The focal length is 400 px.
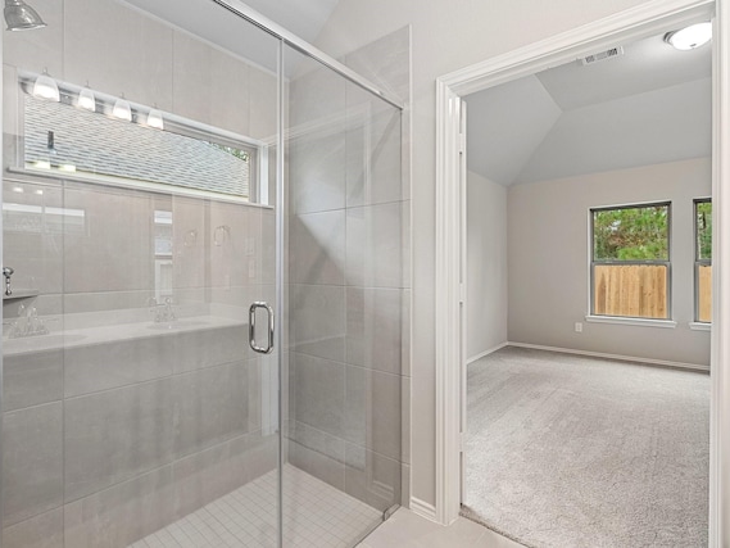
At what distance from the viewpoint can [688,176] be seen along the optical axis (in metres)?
4.63

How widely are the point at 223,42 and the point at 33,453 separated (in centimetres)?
166

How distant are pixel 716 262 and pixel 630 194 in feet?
14.6

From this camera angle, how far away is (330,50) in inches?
93.5

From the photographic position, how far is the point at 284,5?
2251mm

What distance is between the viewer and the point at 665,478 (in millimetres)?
2290

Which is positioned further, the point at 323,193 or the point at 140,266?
the point at 323,193

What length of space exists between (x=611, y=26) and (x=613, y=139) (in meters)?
3.85

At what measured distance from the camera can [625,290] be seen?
521cm

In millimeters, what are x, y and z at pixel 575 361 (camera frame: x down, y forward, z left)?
(1092, 4965, -2631)

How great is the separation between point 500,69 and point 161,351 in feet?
6.11

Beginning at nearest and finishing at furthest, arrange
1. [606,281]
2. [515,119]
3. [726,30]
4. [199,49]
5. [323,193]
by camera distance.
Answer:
1. [726,30]
2. [199,49]
3. [323,193]
4. [515,119]
5. [606,281]

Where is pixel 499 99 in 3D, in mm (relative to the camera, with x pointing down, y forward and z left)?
(-1701, 3872, -1313)

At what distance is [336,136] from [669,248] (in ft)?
15.9

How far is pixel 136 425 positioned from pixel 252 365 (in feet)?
1.60

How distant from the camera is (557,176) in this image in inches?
215

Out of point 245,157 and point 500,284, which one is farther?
point 500,284

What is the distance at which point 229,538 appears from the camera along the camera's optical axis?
1664 millimetres

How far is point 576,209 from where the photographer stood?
5.39 meters

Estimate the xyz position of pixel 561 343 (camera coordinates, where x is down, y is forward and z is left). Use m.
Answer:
(0.97, 5.53, -2.73)

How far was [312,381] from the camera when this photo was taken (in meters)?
1.97

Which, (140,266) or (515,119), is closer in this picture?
(140,266)

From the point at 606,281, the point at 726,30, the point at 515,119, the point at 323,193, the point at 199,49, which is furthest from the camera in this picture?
the point at 606,281
